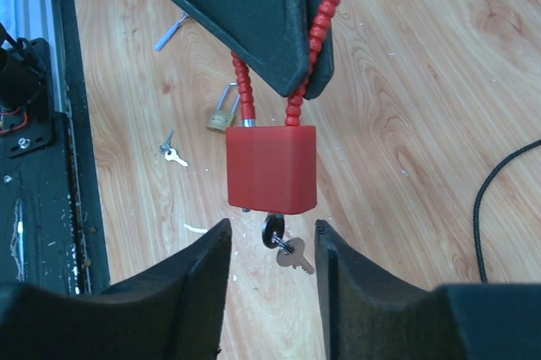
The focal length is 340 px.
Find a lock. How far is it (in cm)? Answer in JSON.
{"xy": [271, 151], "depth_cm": 11.6}
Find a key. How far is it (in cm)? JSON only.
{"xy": [171, 154], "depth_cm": 41.8}
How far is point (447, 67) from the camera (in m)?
0.411
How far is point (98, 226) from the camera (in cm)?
40.7
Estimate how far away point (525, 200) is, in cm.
34.4
